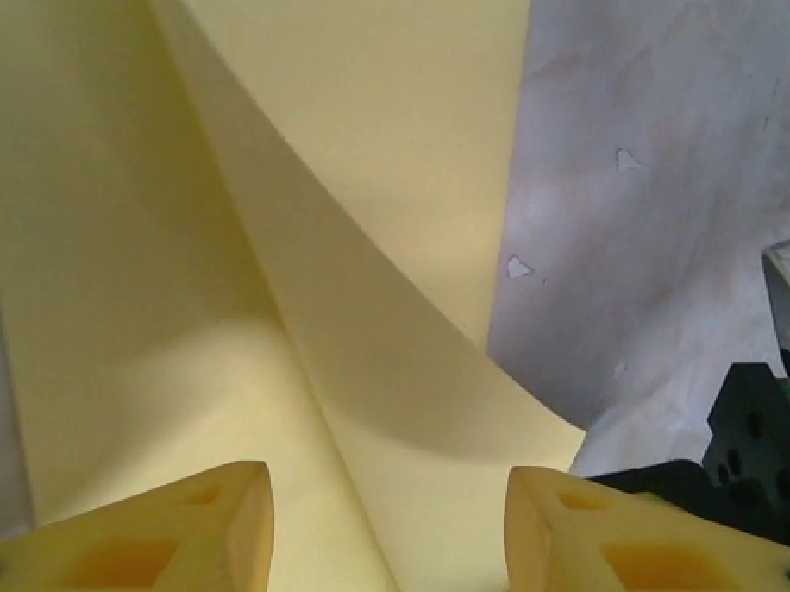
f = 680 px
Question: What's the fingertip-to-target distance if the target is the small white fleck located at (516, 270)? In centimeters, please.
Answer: approx. 8.1 cm

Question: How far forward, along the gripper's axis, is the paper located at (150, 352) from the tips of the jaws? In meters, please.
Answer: approx. 0.013 m

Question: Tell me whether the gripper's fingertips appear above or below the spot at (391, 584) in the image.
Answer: above

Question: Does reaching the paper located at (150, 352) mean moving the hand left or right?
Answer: left

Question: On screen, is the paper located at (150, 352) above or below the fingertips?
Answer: above

